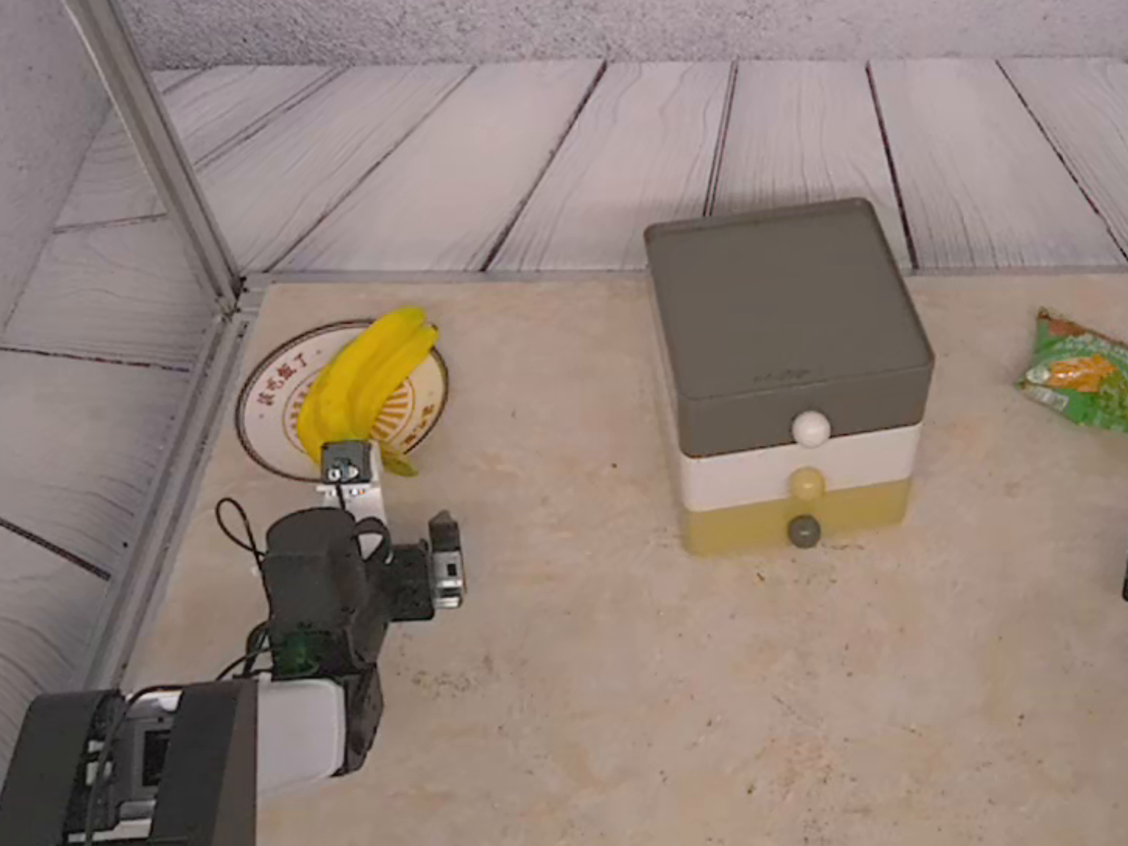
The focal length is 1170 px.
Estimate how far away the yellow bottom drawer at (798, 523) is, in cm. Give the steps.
Real size ≈ 19.5 cm
Endpoints: (687, 538), (909, 508)
Size in the image = √((909 − 687)² + (538 − 508)²) = 224 px
Depth = focal length × real size ÷ size in the image = 1170 × 19.5 ÷ 224 = 101.9 cm
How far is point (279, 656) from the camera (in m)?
0.740
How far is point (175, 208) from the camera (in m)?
1.167
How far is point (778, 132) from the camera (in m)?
1.140
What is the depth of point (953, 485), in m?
1.068
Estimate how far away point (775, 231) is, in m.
0.977
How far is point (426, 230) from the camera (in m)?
1.233
